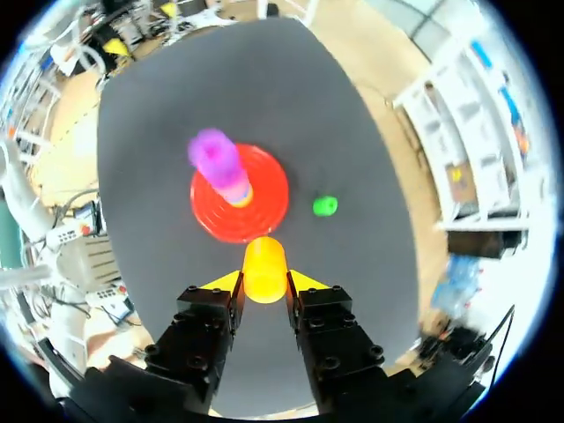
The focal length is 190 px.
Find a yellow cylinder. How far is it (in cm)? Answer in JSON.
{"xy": [265, 269], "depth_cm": 10.6}
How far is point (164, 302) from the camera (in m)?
0.307
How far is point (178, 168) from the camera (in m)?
0.327
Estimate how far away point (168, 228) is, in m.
0.319
